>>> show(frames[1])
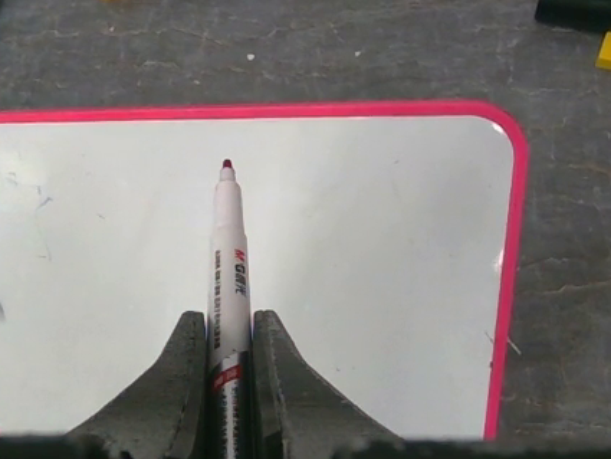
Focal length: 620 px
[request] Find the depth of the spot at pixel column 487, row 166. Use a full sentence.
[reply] Relative to the camera, the spot at pixel column 487, row 166 sits at a depth of 11.2 inches.
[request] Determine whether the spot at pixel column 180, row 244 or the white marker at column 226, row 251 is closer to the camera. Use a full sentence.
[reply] Looking at the spot at pixel column 180, row 244 and the white marker at column 226, row 251, the camera sits closer to the white marker at column 226, row 251.
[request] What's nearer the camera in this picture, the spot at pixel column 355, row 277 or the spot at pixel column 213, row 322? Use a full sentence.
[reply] In the depth comparison of the spot at pixel column 355, row 277 and the spot at pixel column 213, row 322, the closer one is the spot at pixel column 213, row 322.
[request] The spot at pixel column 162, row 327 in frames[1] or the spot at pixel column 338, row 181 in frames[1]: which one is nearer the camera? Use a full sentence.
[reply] Comparing how far the spot at pixel column 162, row 327 in frames[1] and the spot at pixel column 338, row 181 in frames[1] are from the camera, the nearer is the spot at pixel column 338, row 181 in frames[1].
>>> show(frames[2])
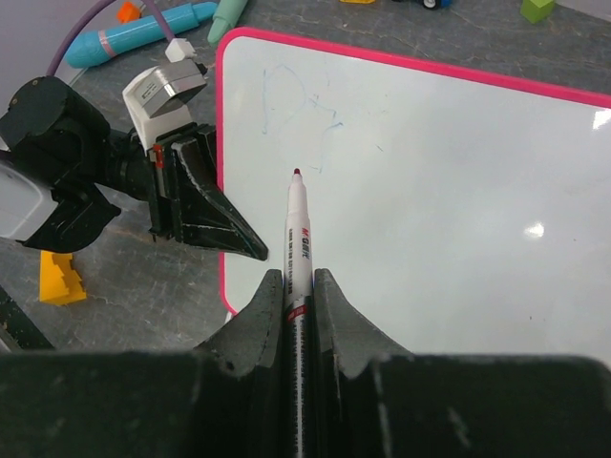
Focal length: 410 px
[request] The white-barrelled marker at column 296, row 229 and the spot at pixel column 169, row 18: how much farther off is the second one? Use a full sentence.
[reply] The distance from the camera to the spot at pixel column 169, row 18 exceeds that to the white-barrelled marker at column 296, row 229 by 17.0 inches.
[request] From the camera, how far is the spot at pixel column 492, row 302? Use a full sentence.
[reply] The distance between the camera and the spot at pixel column 492, row 302 comes out to 11.3 inches.
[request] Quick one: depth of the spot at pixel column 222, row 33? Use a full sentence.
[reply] The spot at pixel column 222, row 33 lies at roughly 22.3 inches from the camera.
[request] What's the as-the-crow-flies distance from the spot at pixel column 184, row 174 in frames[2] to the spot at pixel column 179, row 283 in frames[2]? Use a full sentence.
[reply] The spot at pixel column 184, row 174 in frames[2] and the spot at pixel column 179, row 283 in frames[2] sit about 7.1 inches from each other.
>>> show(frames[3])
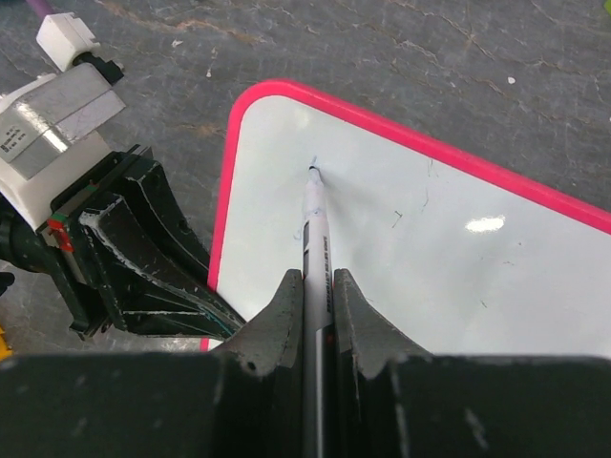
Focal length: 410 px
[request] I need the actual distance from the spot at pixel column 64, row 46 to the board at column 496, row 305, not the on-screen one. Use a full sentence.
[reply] As the crow flies, the spot at pixel column 64, row 46 to the board at column 496, row 305 is 8.7 inches.
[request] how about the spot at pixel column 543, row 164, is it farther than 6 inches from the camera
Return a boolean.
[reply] True
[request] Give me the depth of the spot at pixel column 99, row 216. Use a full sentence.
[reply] Seen from the camera, the spot at pixel column 99, row 216 lies at a depth of 7.8 inches.
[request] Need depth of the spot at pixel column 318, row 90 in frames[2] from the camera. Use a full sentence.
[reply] The distance between the camera and the spot at pixel column 318, row 90 in frames[2] comes out to 11.0 inches.
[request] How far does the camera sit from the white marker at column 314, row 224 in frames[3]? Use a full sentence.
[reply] From the lens, the white marker at column 314, row 224 in frames[3] is about 6.0 inches away.
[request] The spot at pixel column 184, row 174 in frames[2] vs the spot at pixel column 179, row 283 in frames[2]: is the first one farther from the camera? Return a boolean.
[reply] False
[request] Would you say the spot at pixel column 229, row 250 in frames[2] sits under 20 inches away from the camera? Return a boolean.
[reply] True
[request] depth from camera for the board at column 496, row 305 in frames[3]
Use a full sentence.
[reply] In camera coordinates, the board at column 496, row 305 in frames[3] has a depth of 6.9 inches.
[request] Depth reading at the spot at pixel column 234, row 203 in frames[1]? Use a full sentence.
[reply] The spot at pixel column 234, row 203 in frames[1] has a depth from the camera of 6.8 inches.
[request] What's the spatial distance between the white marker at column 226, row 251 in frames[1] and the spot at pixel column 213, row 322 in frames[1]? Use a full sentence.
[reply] Between the white marker at column 226, row 251 in frames[1] and the spot at pixel column 213, row 322 in frames[1], the distance is 1.0 inches.
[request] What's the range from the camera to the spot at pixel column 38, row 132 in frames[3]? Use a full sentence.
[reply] The camera is separated from the spot at pixel column 38, row 132 in frames[3] by 6.5 inches.
